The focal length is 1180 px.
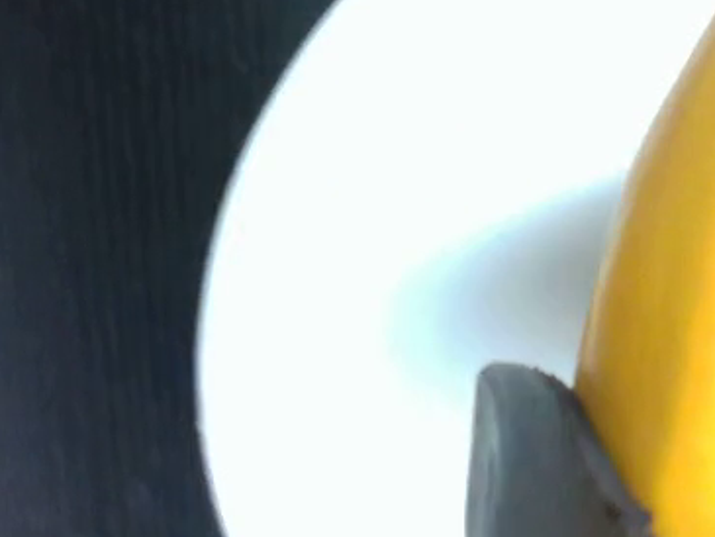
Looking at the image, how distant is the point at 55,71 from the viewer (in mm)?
206

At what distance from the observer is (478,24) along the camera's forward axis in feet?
0.646

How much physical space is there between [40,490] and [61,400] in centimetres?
2.0

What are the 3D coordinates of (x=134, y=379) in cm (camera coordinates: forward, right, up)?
(22.2, -4.2, -2.1)

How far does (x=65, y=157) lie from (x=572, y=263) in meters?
0.092

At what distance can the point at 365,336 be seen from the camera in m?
0.214

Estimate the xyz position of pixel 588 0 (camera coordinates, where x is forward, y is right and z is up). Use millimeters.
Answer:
(195, 38, 44)

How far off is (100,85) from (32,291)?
1.63 inches

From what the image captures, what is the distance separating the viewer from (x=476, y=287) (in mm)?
210

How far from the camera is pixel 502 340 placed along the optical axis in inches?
8.36

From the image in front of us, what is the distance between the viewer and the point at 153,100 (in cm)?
20.6

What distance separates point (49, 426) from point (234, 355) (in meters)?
0.041

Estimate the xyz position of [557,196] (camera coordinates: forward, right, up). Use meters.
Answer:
(0.205, 0.034, 0.012)

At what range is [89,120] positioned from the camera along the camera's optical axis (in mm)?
208

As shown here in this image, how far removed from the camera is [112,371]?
0.727 feet

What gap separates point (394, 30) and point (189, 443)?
87mm

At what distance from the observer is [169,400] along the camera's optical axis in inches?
8.77

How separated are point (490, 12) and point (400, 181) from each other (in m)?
0.032
